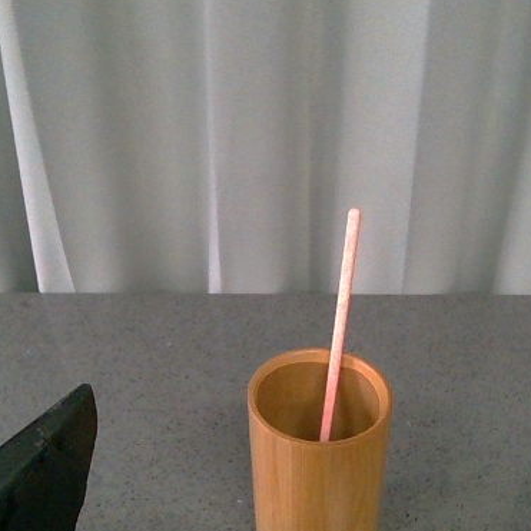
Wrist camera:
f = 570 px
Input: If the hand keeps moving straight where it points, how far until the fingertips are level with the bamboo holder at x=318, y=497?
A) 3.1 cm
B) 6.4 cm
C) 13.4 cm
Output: C) 13.4 cm
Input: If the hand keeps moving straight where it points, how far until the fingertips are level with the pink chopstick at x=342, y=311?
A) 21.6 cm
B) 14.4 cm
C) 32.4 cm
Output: A) 21.6 cm
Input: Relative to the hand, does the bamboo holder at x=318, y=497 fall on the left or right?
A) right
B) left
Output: A) right
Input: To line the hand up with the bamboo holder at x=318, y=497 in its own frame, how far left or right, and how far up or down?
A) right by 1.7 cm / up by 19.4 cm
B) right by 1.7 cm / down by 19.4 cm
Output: B) right by 1.7 cm / down by 19.4 cm
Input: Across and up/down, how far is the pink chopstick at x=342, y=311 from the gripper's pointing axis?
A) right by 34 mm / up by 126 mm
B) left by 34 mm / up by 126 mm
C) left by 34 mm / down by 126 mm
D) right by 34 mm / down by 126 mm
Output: D) right by 34 mm / down by 126 mm
